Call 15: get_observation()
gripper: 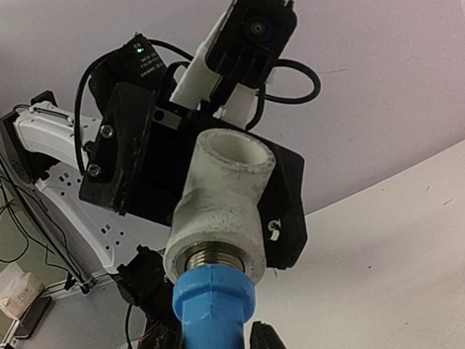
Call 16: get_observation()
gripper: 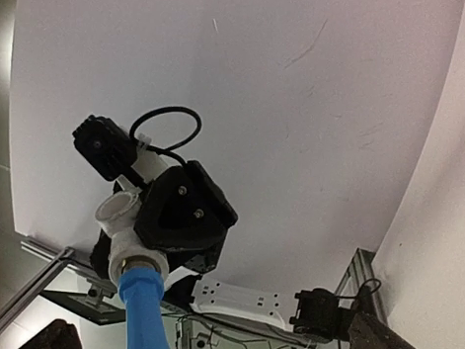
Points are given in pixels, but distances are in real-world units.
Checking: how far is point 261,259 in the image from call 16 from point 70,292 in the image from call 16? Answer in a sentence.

The segment joining point 261,259 in the image from call 16 and point 70,292 in the image from call 16 has a length of 58.0 centimetres.

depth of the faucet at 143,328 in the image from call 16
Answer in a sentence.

Relative to the camera, the faucet at 143,328 in the image from call 16 sits at a depth of 14.1 centimetres.

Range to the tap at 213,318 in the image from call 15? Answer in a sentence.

From where the picture was taken, the tap at 213,318 in the image from call 15 is about 8.9 centimetres away.

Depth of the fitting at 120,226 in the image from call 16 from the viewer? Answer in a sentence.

Looking through the camera, the fitting at 120,226 in the image from call 16 is about 21.8 centimetres away.

